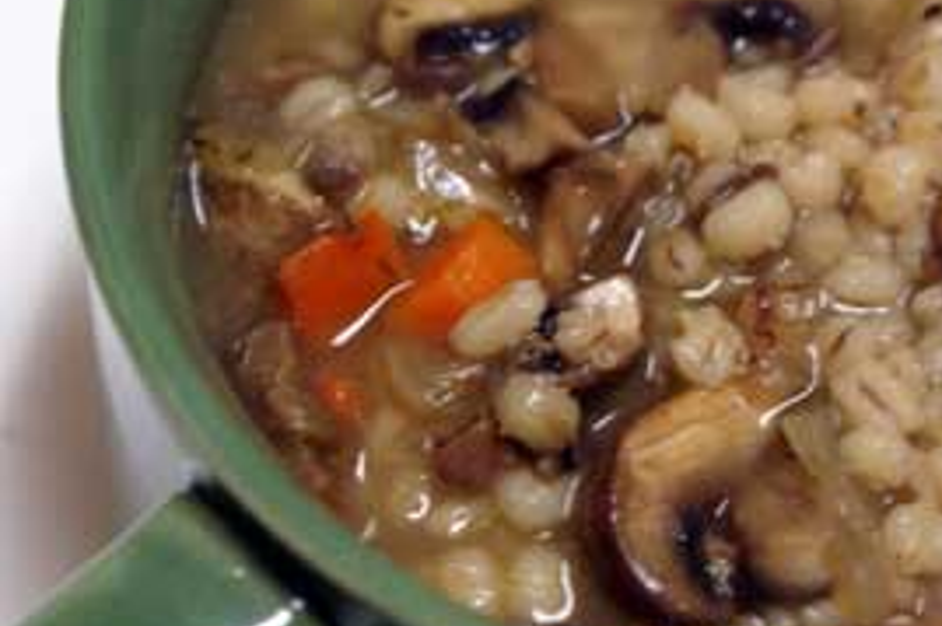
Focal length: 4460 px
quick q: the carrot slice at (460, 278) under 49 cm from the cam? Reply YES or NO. YES.
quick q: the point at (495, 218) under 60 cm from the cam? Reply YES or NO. YES.
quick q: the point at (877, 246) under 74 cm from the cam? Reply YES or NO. YES.
